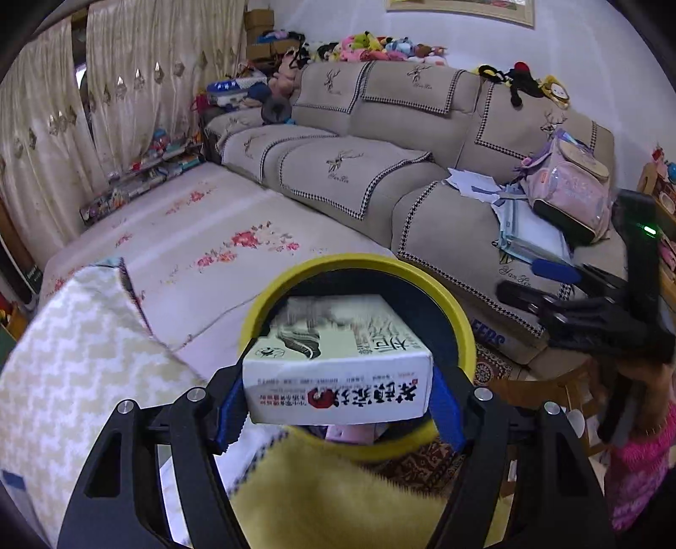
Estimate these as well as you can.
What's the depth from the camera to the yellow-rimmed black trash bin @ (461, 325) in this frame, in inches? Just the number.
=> 9.8
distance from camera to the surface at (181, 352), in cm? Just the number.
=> 72.3
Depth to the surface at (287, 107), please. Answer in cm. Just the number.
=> 169.0
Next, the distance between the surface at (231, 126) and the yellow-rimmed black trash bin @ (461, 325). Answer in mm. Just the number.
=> 1937
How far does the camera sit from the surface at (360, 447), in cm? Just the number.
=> 17.1
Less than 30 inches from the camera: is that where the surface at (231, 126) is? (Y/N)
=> N.
